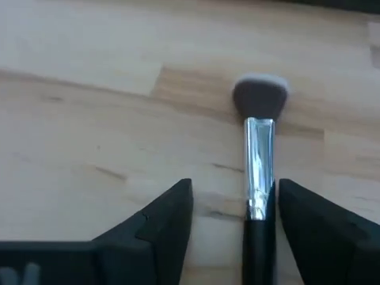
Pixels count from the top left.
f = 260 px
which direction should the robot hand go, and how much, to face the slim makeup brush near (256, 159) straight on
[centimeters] 0.6 cm to the right / 1.7 cm up
